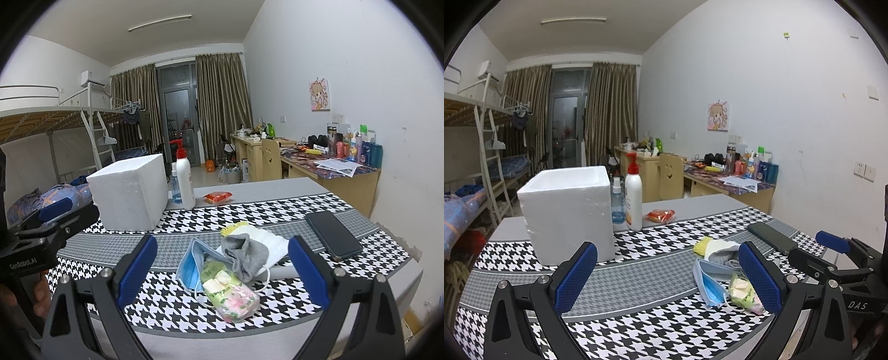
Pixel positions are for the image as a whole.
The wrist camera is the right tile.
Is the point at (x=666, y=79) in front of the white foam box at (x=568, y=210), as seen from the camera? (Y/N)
N

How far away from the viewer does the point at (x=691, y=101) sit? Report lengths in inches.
About 74.6 in.

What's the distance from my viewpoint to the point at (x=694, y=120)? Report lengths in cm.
It's roughly 191.5 cm from the lens.

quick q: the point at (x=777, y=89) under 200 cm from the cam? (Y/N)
Y

